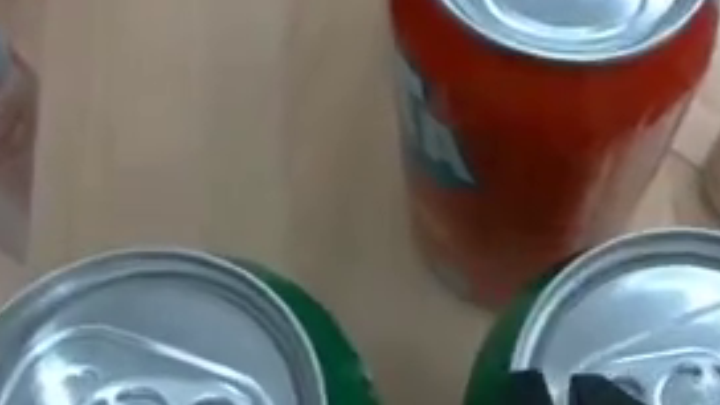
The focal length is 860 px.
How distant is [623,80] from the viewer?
0.480 feet

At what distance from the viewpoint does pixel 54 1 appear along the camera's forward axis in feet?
1.023

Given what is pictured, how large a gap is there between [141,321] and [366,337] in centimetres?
12.8

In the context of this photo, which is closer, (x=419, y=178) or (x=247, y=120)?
(x=419, y=178)

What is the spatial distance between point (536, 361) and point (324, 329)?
0.034 metres

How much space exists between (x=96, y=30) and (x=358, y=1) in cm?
8.7

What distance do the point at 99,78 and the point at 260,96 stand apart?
53 mm

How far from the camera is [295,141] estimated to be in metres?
0.281

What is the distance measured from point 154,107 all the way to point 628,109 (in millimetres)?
179

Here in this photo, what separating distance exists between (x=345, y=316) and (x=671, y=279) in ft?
0.466

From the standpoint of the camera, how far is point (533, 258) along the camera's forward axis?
0.205 m

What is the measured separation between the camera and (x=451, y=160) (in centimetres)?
17.6

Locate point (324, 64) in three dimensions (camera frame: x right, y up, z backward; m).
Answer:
(-0.010, 0.045, -0.292)

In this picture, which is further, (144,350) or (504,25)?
(504,25)

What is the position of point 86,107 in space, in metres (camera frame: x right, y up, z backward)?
(-0.085, 0.030, -0.293)

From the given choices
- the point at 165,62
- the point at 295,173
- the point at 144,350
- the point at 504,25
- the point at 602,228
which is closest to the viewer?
the point at 144,350

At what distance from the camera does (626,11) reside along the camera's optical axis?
0.147 m

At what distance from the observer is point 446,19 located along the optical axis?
0.152 metres

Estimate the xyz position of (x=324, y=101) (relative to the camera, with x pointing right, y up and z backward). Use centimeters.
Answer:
(-1.0, 3.2, -28.6)

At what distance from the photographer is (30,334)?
12.8cm

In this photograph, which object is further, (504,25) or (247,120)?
(247,120)

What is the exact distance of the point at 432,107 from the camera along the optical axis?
166 mm

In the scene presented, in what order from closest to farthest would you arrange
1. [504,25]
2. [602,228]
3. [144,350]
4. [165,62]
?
1. [144,350]
2. [504,25]
3. [602,228]
4. [165,62]
